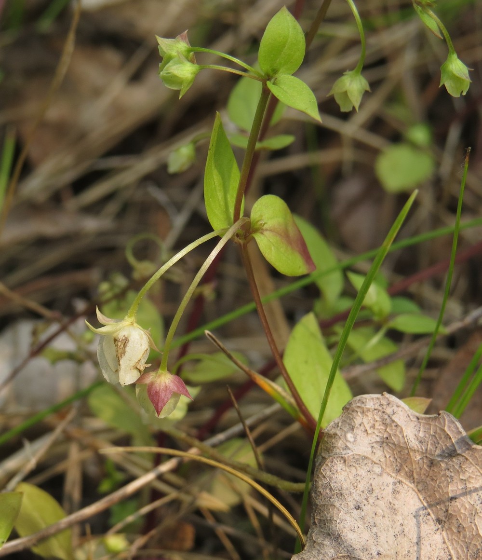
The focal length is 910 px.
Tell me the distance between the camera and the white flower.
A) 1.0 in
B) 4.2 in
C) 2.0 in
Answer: B) 4.2 in
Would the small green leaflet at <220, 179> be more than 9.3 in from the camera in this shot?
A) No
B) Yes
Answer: A) No
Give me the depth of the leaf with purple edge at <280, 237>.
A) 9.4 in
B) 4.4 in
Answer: B) 4.4 in
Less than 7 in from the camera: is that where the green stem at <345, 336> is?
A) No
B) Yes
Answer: B) Yes
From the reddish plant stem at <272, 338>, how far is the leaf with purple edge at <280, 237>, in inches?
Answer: 0.6 in
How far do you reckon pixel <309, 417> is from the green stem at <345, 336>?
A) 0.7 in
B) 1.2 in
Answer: A) 0.7 in
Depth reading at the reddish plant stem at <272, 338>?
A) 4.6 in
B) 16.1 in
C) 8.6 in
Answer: A) 4.6 in
